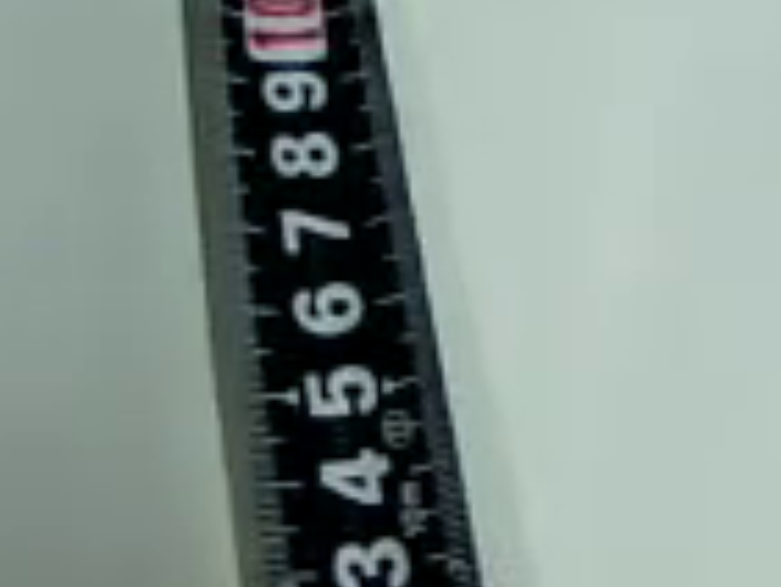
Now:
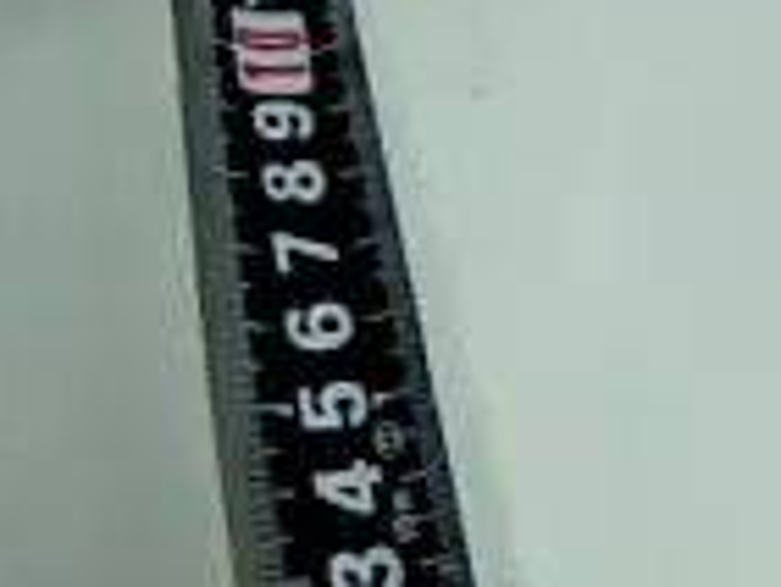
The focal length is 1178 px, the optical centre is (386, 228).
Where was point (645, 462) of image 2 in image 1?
[584, 121]
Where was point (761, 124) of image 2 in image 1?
out of view
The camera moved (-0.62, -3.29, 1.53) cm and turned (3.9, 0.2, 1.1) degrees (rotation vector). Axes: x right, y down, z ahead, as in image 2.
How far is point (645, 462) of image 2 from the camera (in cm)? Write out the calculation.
Match in image 1: (584, 121)
Lens distortion: too large to triangulate
Estimated depth ≈ 14.0 cm
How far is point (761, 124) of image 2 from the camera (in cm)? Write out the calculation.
Match in image 1: out of view, so can't triangulate
Estimated depth ≈ 16.0 cm
